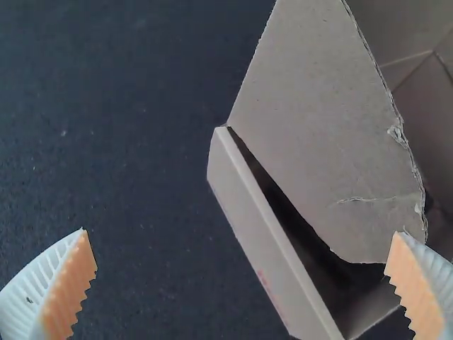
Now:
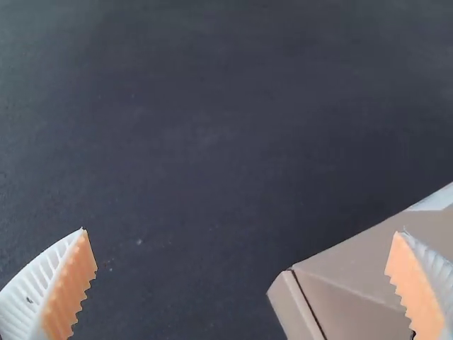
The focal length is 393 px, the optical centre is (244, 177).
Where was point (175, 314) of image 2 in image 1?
[99, 215]
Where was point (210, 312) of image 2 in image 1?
[140, 209]
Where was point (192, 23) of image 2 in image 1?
out of view
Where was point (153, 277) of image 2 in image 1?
[75, 172]
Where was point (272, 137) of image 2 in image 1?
[209, 17]
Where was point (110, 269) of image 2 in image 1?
[31, 169]
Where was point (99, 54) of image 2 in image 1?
out of view
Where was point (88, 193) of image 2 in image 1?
[12, 92]
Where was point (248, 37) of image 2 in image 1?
out of view
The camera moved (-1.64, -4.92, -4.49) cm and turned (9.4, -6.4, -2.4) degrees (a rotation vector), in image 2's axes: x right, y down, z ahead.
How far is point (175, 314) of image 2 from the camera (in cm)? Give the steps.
Same point in image 1: (99, 215)
Lens distortion: too large to triangulate
Estimated depth ≈ 30.4 cm
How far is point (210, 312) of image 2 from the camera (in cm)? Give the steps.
Same point in image 1: (140, 209)
Lens distortion: too large to triangulate
Estimated depth ≈ 30.8 cm
